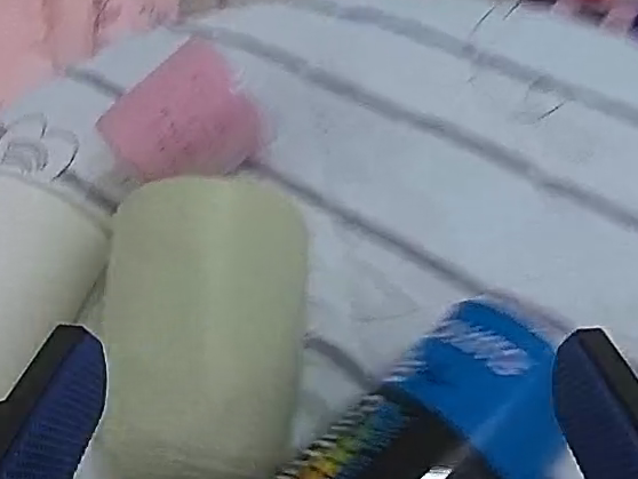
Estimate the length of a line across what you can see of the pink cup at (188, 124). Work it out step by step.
Real size ~ 6.3 cm
Edge pixels: (134, 172), (239, 81)
Size in the image = sqrt((239 - 134)**2 + (172 - 81)**2) = 139 px
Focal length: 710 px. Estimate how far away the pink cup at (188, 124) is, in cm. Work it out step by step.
Depth = focal length * real size / size in the image = 710 * 6.3 / 139 = 32.2 cm
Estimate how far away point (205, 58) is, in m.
0.324
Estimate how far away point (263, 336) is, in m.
0.227
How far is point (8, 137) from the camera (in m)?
0.389
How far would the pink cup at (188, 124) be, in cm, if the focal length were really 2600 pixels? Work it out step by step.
Depth = focal length * real size / size in the image = 2600 * 6.3 / 139 = 117.8 cm
